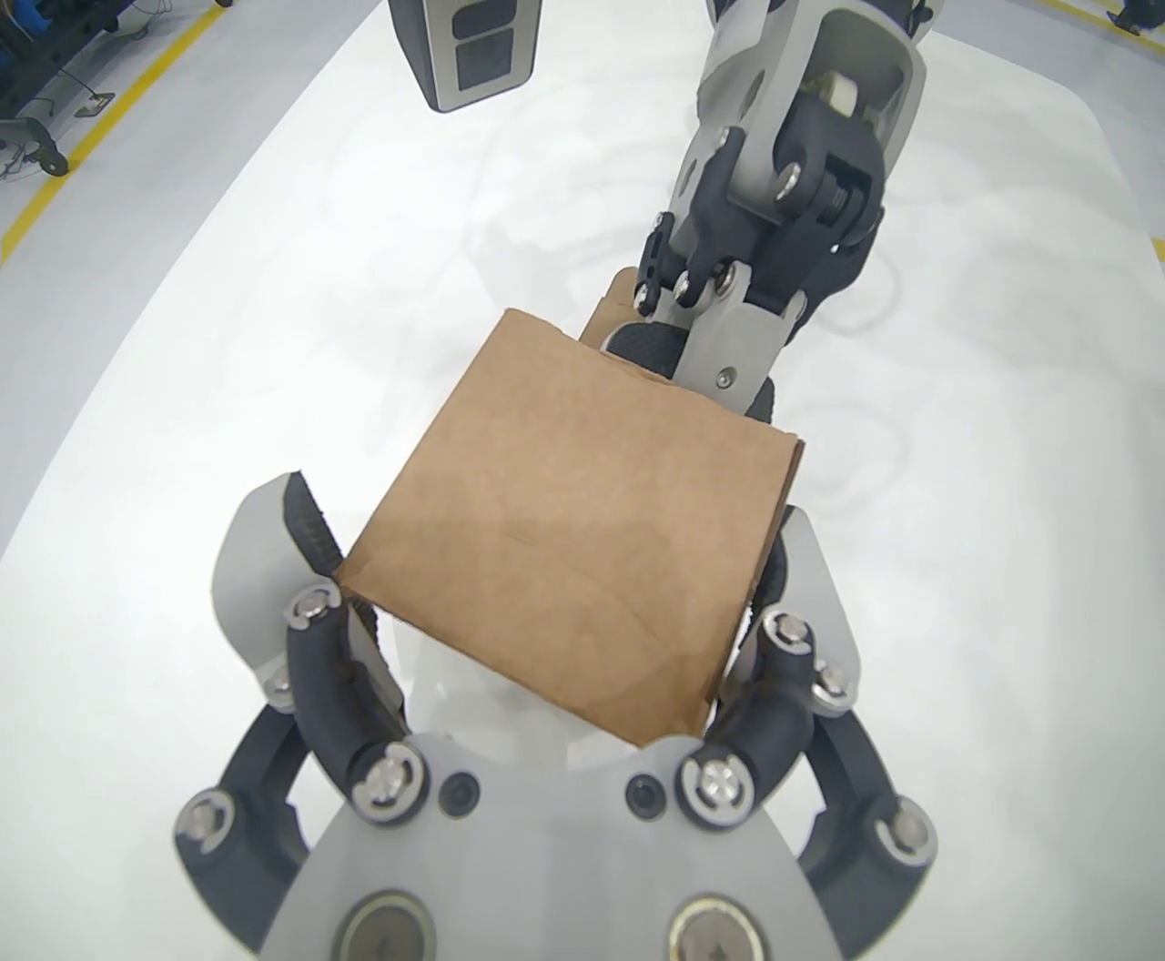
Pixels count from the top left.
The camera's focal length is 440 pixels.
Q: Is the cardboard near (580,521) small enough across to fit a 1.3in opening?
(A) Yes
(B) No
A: (B) No
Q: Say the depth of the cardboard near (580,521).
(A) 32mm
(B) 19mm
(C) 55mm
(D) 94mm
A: (D) 94mm
